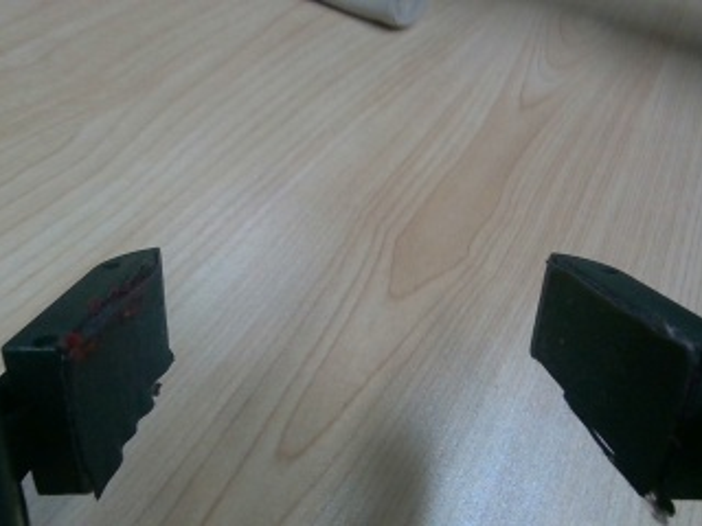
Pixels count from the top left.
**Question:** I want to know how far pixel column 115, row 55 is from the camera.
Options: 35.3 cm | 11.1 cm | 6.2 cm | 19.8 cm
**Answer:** 19.8 cm

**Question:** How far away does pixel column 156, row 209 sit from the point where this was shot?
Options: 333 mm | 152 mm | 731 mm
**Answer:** 152 mm

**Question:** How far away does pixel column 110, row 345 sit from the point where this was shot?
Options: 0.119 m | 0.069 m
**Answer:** 0.069 m

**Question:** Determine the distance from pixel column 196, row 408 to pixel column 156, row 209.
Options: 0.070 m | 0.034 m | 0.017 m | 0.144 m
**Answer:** 0.070 m

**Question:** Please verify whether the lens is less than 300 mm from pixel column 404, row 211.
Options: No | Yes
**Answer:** Yes

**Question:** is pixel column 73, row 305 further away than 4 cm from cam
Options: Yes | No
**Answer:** Yes

